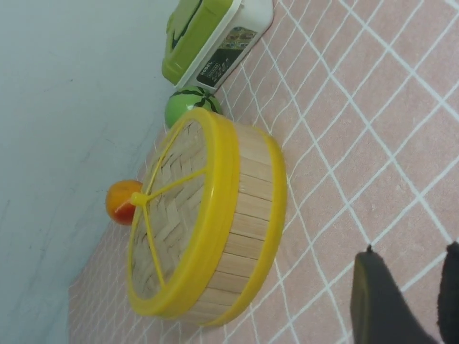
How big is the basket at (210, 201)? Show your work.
Physical size ≈ 20.4 cm
Edges: (190, 322), (222, 117)
Apparent size = sqrt((222 - 190)^2 + (322 - 117)^2) = 207 px
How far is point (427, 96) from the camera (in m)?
0.290
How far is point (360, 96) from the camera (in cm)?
35.1
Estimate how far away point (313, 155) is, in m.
0.386
